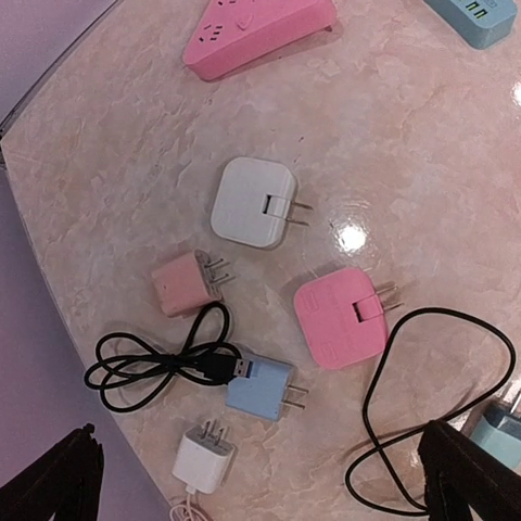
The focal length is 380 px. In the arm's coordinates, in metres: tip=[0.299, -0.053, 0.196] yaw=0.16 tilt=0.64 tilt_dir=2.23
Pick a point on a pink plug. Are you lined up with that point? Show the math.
Pink plug: at (341, 312)
Where the gripper would land if it went straight down: (340, 354)
Offset right in the picture ≈ 0.001 m
Offset up in the picture ≈ 0.030 m
Picture right, in the arm's axes = (cos(yaw), sin(yaw)) = (cos(0.16), sin(0.16)) = (0.987, 0.159)
Picture up, in the arm's axes = (-sin(yaw), cos(yaw)) = (-0.159, 0.987)
Move = offset right × picture right + offset up × picture up = 0.001 × (0.987, 0.159) + 0.030 × (-0.159, 0.987) = (-0.004, 0.030) m
Target = tip + move = (0.299, -0.053) + (-0.004, 0.030) = (0.295, -0.023) m
Distance to move = √((-0.004)² + 0.030²) = 0.030 m
Lined up (within 0.02 m)? 0.030 ≥ 0.02, so no
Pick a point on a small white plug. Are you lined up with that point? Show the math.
Small white plug: at (203, 458)
Where the gripper would land if it went straight down: (340, 354)
Offset right in the picture ≈ -0.106 m
Offset up in the picture ≈ -0.088 m
Picture right, in the arm's axes = (cos(yaw), sin(yaw)) = (cos(0.16), sin(0.16)) = (0.987, 0.159)
Picture up, in the arm's axes = (-sin(yaw), cos(yaw)) = (-0.159, 0.987)
Move = offset right × picture right + offset up × picture up = -0.106 × (0.987, 0.159) + (-0.088) × (-0.159, 0.987) = (-0.091, -0.104) m
Target = tip + move = (0.299, -0.053) + (-0.091, -0.104) = (0.208, -0.157) m
Distance to move = √((-0.091)² + (-0.104)²) = 0.138 m
Lined up (within 0.02 m)? 0.138 ≥ 0.02, so no
